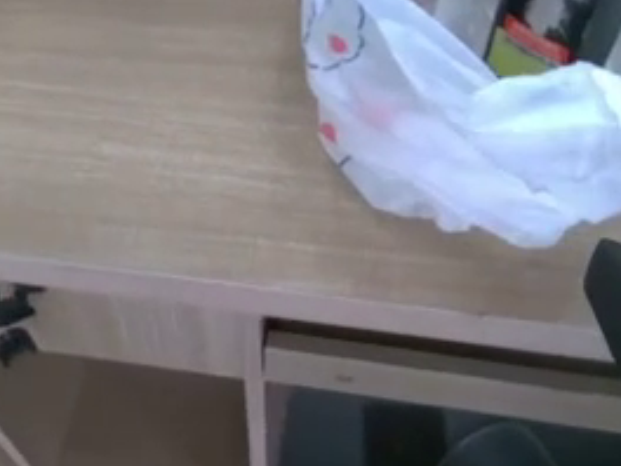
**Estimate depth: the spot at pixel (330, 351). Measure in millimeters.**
435 mm.

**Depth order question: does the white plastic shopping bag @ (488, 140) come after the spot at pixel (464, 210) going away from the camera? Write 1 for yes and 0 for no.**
0

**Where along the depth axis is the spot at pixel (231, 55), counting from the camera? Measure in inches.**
18.0 in.

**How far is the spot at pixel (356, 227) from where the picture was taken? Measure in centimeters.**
38.7 cm.

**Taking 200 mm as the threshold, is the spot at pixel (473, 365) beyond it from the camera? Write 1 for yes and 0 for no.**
1

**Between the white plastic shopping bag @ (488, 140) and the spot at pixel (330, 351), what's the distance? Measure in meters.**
0.184 m.

